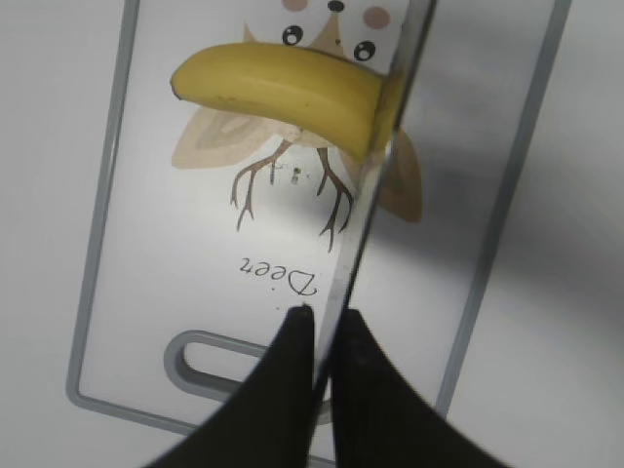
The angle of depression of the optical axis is 76 degrees.
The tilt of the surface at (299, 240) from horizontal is 0 degrees.
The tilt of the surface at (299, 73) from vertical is 79 degrees.
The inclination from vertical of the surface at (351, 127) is 71 degrees.
